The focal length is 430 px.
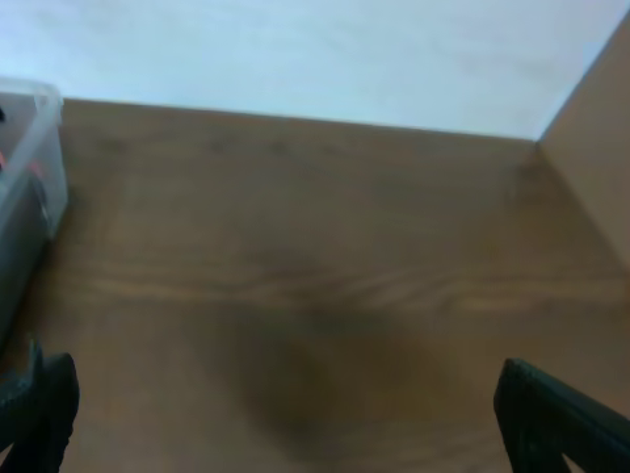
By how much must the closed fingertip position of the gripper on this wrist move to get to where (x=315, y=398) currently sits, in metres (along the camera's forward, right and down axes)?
(0.297, 0.007, 0.114)

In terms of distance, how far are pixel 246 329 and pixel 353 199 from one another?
0.245 m

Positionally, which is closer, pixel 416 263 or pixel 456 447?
pixel 456 447

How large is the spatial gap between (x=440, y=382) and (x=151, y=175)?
0.416m

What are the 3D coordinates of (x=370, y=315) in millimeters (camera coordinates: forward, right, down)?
(463, 59, 85)

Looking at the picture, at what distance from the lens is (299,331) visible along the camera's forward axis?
433mm

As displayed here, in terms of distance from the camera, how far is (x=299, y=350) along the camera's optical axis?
1.378 ft

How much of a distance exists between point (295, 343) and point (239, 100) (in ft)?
1.303

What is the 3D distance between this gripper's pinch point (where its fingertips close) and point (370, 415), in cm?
32.9

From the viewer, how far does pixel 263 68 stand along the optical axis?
2.013 feet

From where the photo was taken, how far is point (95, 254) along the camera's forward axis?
1.457 ft

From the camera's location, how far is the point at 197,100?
0.637 m

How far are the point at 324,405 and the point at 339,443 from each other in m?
0.034

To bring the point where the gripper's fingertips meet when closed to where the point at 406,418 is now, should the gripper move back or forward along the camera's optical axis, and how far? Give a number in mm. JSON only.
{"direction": "forward", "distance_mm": 302}

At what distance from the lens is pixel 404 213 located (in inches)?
22.82

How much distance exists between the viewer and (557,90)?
696mm

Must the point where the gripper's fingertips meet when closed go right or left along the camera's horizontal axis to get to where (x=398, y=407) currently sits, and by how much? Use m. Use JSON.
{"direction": "right", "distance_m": 0.084}

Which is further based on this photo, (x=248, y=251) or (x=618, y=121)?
(x=618, y=121)

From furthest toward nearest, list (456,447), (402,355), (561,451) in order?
(402,355)
(456,447)
(561,451)

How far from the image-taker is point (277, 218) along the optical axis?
53.0 cm

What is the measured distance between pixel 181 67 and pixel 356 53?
0.251 m

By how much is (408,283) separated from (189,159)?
32.9cm

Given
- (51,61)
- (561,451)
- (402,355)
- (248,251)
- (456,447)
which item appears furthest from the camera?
(51,61)

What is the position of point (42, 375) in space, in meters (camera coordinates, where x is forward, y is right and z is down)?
(0.080, -0.054, 0.027)

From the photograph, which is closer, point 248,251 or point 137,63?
point 248,251

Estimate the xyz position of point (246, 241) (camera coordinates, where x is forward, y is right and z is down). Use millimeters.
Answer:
(496, -81, 5)

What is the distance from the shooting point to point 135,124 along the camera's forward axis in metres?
0.598
